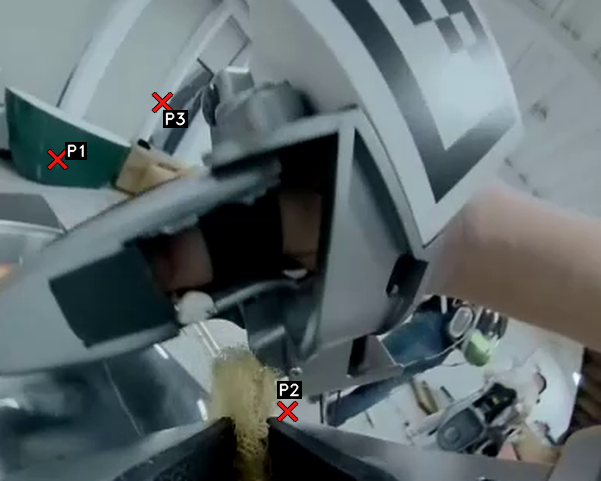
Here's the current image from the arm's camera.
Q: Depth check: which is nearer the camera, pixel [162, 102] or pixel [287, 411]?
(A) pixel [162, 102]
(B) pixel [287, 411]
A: (B)
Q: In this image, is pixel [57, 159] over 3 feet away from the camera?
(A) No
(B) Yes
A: (B)
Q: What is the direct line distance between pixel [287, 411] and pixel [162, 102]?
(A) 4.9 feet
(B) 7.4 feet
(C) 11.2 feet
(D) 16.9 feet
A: (C)
